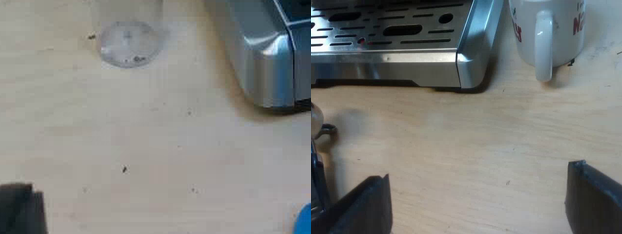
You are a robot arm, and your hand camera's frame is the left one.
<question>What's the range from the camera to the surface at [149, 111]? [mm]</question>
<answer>About 421 mm.</answer>
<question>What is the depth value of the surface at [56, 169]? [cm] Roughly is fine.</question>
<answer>About 40 cm.</answer>
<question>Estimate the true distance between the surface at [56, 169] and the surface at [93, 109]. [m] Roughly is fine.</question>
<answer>About 0.04 m.</answer>
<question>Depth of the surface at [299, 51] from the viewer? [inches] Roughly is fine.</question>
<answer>About 15 in.</answer>
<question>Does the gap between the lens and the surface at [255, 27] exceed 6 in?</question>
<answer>Yep.</answer>
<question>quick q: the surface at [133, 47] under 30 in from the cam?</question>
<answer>Yep.</answer>
